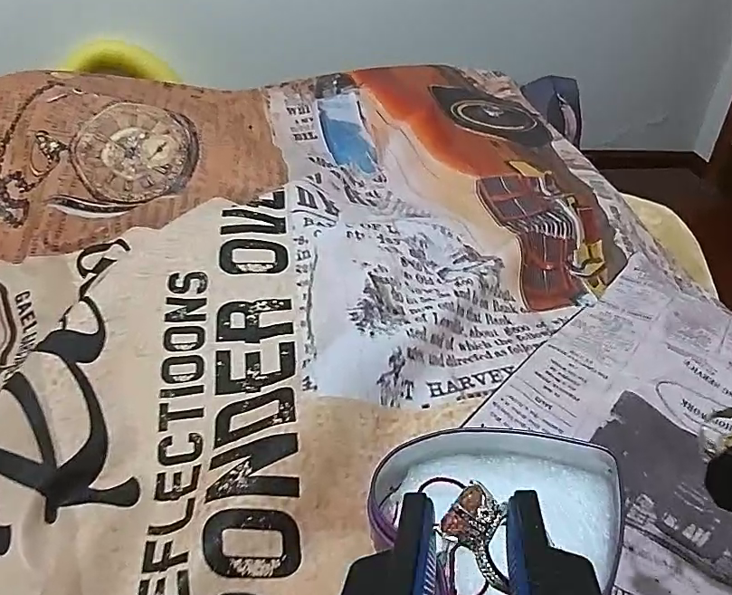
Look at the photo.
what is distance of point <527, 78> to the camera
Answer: It's about 153.8 cm away.
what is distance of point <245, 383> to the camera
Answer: It's about 26.2 cm away.
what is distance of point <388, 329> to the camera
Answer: It's about 28.2 cm away.
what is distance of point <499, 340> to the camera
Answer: It's about 31.2 cm away.
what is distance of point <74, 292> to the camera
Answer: It's about 37.2 cm away.
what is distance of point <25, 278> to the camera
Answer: It's about 37.4 cm away.
